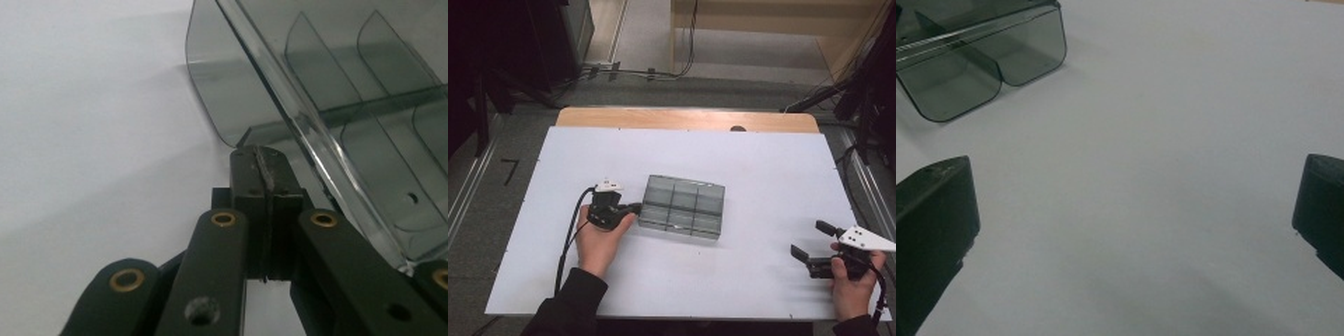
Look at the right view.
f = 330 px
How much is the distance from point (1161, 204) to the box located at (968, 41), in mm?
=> 163mm.
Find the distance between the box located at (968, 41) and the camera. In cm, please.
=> 20.8cm.
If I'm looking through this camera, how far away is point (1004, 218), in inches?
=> 6.2in.
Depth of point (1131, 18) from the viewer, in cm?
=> 33.6cm.
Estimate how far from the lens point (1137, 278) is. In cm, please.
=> 13.1cm.
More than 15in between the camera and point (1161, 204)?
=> No.
